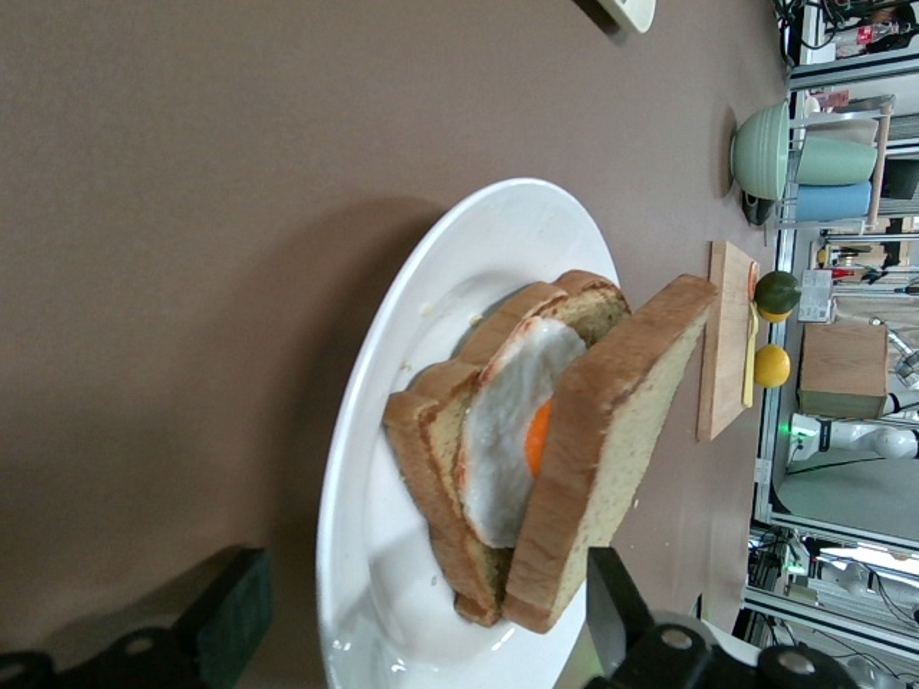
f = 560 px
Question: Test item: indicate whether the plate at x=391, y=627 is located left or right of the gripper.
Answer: Confirmed: left.

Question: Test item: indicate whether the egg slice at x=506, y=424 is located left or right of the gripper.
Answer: Confirmed: right.

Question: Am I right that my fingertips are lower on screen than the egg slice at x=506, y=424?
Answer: Yes.

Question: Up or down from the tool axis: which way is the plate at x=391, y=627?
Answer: Shift down.

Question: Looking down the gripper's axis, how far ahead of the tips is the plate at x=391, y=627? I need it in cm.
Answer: Around 1.5 centimeters forward.

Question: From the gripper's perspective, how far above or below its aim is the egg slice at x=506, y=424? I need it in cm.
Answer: About 3.4 centimeters up.

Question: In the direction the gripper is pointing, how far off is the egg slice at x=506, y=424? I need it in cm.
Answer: 3.5 centimeters more.

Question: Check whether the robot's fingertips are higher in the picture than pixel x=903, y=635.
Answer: Yes.

